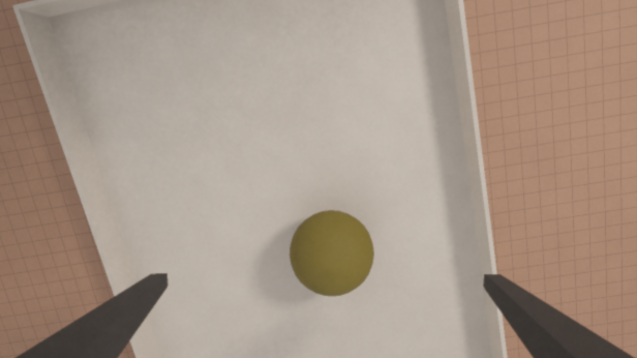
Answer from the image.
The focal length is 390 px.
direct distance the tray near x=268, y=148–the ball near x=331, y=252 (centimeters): 7
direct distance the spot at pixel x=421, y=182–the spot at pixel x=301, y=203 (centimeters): 7
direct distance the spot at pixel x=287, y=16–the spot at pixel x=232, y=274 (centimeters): 14
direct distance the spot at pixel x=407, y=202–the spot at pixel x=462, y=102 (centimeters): 6
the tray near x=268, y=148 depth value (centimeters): 21
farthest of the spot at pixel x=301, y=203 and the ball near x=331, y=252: spot at pixel x=301, y=203
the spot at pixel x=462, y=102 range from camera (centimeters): 19
